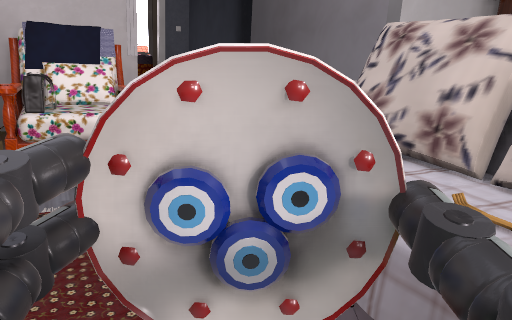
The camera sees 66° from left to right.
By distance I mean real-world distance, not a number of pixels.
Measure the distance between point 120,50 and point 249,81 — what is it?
117.24 inches

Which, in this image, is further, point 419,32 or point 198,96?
point 419,32

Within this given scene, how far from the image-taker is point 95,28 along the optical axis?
2631 millimetres

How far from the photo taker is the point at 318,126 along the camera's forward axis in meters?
0.123

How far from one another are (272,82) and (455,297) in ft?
0.239

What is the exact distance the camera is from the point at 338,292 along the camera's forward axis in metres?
0.137

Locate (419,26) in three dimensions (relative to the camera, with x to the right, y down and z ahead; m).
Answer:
(0.589, -0.481, 1.411)

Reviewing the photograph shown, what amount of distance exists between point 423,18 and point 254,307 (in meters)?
2.939

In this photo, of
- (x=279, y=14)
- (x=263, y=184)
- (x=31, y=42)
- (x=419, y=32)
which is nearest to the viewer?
(x=263, y=184)

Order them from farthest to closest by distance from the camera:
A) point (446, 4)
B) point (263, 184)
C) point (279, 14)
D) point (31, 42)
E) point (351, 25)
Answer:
1. point (279, 14)
2. point (351, 25)
3. point (446, 4)
4. point (31, 42)
5. point (263, 184)

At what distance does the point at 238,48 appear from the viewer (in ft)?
0.352

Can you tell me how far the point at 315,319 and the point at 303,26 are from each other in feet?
11.977

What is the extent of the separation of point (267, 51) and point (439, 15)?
120.34 inches

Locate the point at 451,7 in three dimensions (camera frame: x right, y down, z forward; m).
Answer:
(1.371, -1.069, 2.748)

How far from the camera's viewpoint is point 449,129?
1167mm

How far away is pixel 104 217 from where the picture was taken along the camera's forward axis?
12.4cm

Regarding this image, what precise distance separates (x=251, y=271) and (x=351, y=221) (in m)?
0.038

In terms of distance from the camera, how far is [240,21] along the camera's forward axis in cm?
500.8

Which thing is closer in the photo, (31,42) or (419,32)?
(419,32)

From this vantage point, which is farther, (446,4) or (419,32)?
(446,4)

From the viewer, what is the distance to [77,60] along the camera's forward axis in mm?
2564

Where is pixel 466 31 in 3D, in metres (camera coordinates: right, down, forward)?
(0.665, -0.406, 1.238)

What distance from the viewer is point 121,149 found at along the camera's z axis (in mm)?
118
